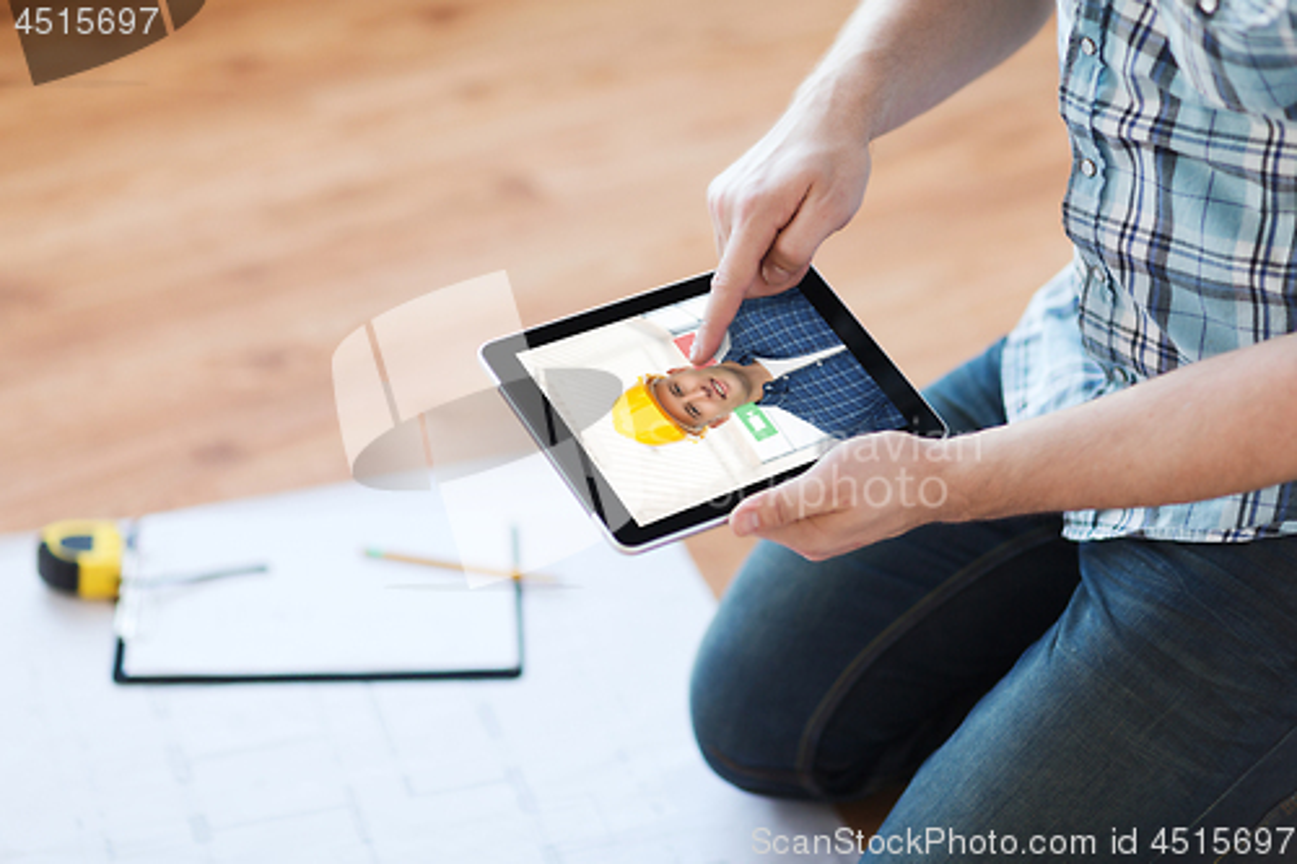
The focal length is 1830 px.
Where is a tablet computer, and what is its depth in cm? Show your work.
Position in the image: (688, 411)
Edge pixels: (522, 421), (906, 380)
Apparent span = √((906 - 522)² + (421 - 380)²) = 386 px
True span ≈ 24.8 cm
Depth = focal length × true span / apparent span = 1830 × 24.8 / 386 = 117.6 cm
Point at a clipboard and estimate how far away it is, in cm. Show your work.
Position in the image: (309, 592)
Edge pixels: (123, 592), (517, 598)
Apparent span = √((517 - 123)² + (598 - 592)²) = 394 px
True span ≈ 31.0 cm
Depth = focal length × true span / apparent span = 1830 × 31.0 / 394 = 144.0 cm
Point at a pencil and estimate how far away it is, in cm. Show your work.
Position in the image: (452, 566)
Edge pixels: (367, 551), (553, 579)
Apparent span = √((553 - 367)² + (579 - 551)²) = 188 px
True span ≈ 15.2 cm
Depth = focal length × true span / apparent span = 1830 × 15.2 / 188 = 148.0 cm
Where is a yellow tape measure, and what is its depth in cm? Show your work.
Position in the image: (81, 559)
Edge pixels: (42, 538), (120, 574)
Apparent span = √((120 - 42)² + (574 - 538)²) = 86 px
True span ≈ 6.7 cm
Depth = focal length × true span / apparent span = 1830 × 6.7 / 86 = 142.6 cm
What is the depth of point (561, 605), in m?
1.462
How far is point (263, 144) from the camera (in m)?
1.933
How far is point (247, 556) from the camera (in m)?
1.479
